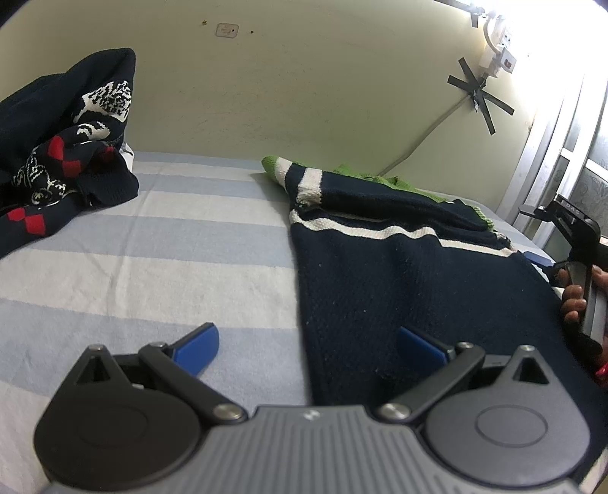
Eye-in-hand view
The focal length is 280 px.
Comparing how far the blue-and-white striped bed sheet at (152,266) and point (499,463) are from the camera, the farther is the blue-and-white striped bed sheet at (152,266).
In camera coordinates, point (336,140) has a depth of 0.48 m.
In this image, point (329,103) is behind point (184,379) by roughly 0.37 m.
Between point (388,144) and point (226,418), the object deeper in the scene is point (388,144).
